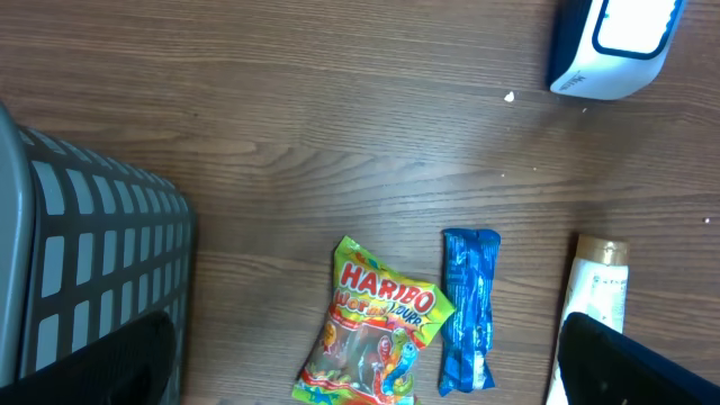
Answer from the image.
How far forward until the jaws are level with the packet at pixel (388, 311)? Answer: about 21.8 cm
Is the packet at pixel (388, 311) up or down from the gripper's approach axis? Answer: down
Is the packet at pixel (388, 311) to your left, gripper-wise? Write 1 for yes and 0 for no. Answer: 0
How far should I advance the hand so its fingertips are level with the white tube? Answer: about 23.7 cm
